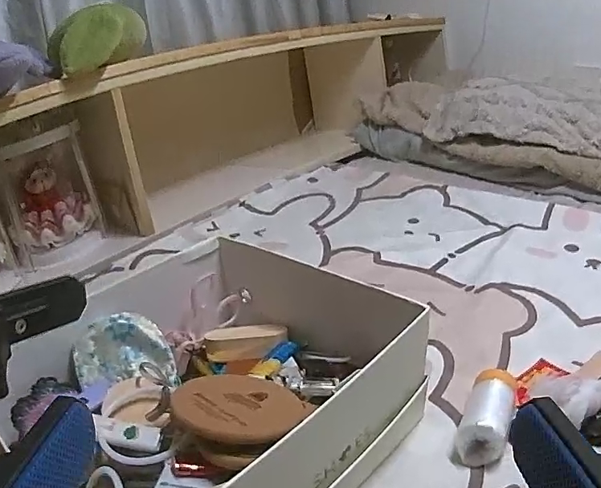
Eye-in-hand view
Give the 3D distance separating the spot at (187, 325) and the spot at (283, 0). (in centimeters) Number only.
107.1
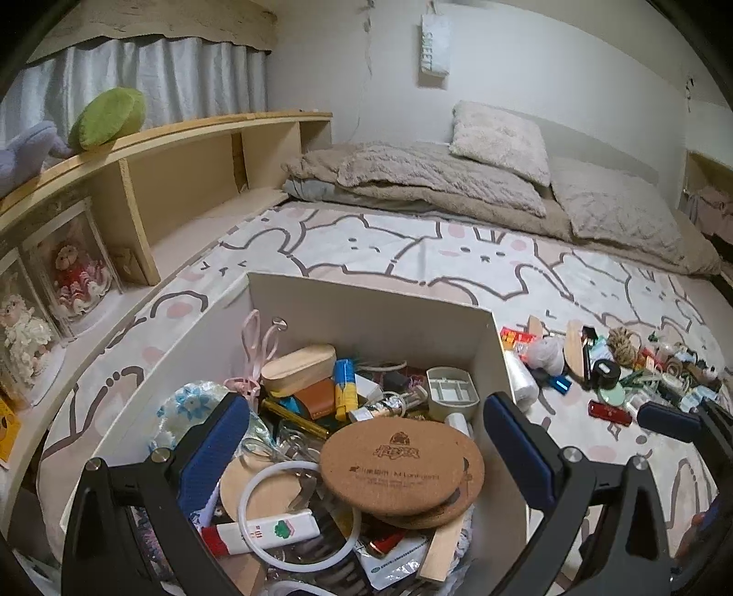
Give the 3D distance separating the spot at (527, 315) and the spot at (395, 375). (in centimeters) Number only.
30.7
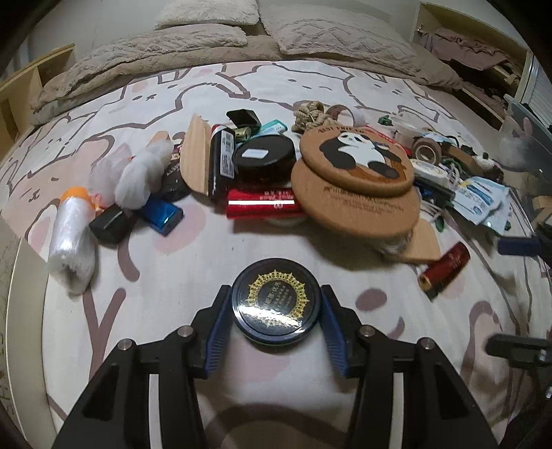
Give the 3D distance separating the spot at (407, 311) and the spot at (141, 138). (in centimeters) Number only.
34.6
